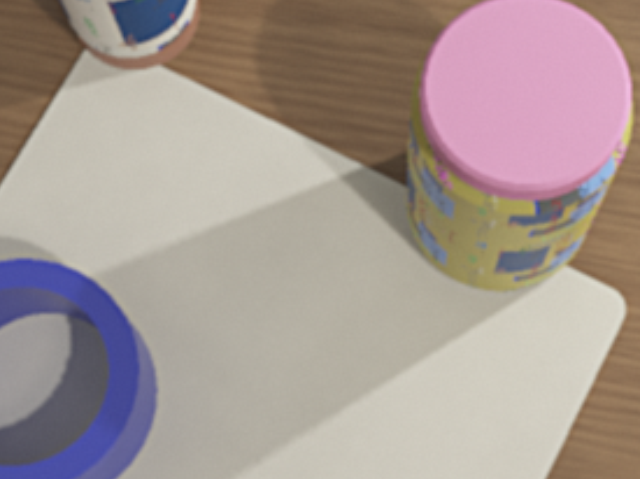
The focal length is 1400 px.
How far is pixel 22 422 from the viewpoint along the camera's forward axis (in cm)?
63.1

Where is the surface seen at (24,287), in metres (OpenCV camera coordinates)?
(-0.124, 0.020, 0.599)

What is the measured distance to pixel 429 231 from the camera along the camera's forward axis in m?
0.600

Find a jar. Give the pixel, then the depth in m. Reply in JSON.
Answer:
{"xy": [513, 140], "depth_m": 0.511}

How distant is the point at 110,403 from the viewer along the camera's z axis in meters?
0.582

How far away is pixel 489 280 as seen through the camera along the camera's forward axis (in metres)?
0.615

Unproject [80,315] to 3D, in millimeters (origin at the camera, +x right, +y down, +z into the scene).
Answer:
(-106, 34, 630)

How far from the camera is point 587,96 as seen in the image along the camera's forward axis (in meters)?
0.514

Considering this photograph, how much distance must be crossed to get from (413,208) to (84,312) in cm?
14.8

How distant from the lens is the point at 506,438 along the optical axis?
618 mm

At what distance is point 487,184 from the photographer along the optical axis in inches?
20.08

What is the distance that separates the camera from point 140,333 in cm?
64.0
